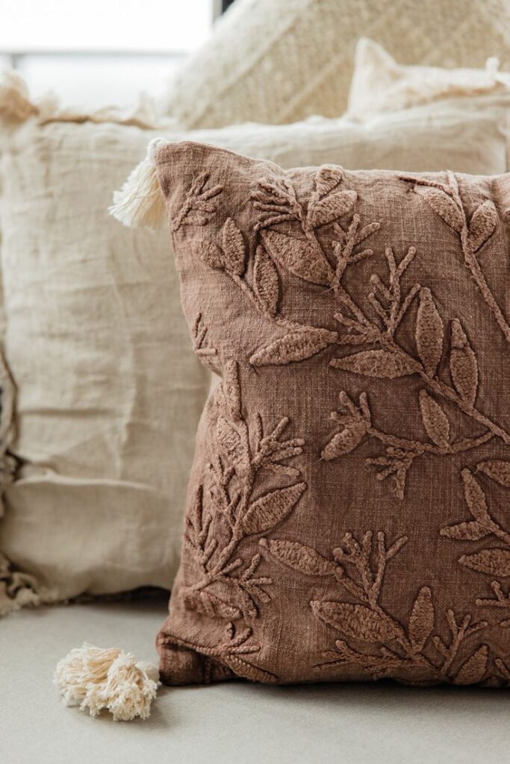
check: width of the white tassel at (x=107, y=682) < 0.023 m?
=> no
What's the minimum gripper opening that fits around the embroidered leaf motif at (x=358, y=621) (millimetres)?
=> 27 mm
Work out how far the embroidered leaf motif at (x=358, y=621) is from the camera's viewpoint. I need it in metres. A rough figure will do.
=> 0.96 m
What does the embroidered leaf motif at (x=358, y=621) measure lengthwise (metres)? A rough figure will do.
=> 0.07 m
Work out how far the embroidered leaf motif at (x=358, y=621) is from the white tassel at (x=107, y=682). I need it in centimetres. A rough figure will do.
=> 20 cm
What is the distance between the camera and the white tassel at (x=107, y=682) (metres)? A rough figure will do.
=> 0.98 m
